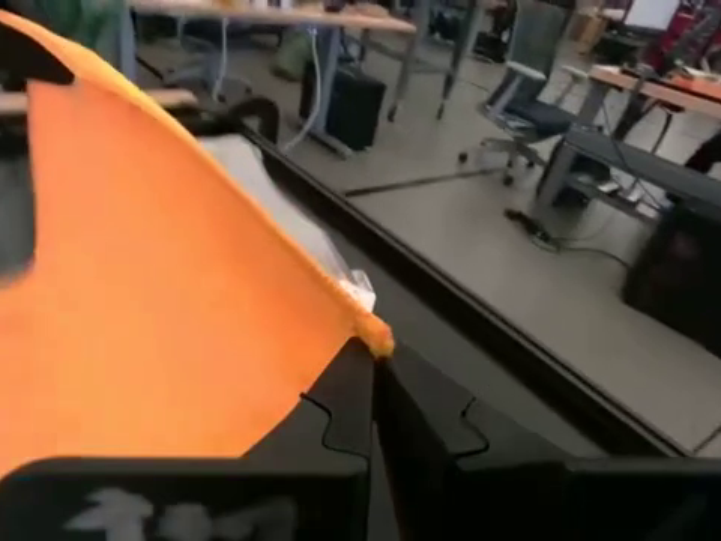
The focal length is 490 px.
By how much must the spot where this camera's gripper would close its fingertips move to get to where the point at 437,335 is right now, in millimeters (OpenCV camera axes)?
(62, 36, 308)

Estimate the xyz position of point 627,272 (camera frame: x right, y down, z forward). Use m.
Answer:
(1.358, 0.012, 2.588)

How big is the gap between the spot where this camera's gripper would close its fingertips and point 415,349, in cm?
29.5

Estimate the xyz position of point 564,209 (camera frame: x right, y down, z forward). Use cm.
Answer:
(122.3, -36.7, 304.0)

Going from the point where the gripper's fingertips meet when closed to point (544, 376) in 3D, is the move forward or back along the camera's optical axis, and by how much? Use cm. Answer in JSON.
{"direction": "forward", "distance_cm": 28.2}

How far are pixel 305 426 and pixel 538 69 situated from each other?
3650 millimetres

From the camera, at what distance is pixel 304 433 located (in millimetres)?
63

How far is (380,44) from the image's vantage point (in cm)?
380.4

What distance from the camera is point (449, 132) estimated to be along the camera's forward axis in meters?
3.872

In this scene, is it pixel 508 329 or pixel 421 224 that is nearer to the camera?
pixel 508 329

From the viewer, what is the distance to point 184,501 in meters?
0.035

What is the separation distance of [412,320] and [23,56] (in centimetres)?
32.8

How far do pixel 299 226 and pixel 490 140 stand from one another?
3.343 m

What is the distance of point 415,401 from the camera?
0.240ft

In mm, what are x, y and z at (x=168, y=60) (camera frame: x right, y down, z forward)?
(-1289, -1409, 3181)

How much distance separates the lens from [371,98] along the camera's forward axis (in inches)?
123.43

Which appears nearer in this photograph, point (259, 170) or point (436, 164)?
point (259, 170)

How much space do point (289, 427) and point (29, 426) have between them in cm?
21.9

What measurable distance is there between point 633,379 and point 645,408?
14.4 centimetres

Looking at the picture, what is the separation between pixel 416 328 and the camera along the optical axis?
42.1cm

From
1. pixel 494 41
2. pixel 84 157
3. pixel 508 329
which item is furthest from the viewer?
pixel 494 41

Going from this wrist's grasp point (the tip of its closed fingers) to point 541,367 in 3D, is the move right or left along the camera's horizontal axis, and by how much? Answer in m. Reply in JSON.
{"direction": "right", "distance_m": 0.139}

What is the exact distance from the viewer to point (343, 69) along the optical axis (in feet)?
10.151

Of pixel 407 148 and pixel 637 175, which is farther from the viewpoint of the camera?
pixel 407 148

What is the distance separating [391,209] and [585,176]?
3.673ft

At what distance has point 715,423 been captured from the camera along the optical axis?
1.774 metres

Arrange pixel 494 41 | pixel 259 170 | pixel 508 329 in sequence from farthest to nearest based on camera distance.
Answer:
pixel 494 41
pixel 259 170
pixel 508 329
